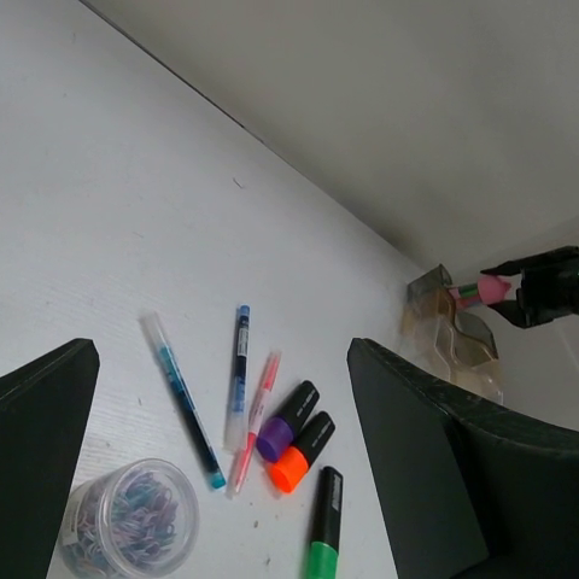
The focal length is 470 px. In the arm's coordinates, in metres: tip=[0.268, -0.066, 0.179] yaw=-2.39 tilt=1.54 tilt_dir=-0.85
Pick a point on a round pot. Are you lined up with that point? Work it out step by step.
Round pot: pixel (128, 521)
Where the gripper would land if lowered straight down: (12, 473)
Gap right in the picture ≈ 0.051 m
Gap up in the picture ≈ -0.024 m
Picture right, in the arm's axes = (cos(yaw), sin(yaw)) = (cos(-2.39), sin(-2.39)) = (-0.731, -0.683)
Picture up, in the arm's axes = (-sin(yaw), cos(yaw)) = (0.683, -0.731)
Move = gap right × picture right + gap up × picture up = 0.051 × (-0.731, -0.683) + (-0.024) × (0.683, -0.731) = (-0.054, -0.017) m
Goal = tip + move = (0.268, -0.066) + (-0.054, -0.017) = (0.214, -0.083) m
Distance to move = √((-0.054)² + (-0.017)²) = 0.057 m
Lined up (within 0.02 m)? 0.057 ≥ 0.02, so no
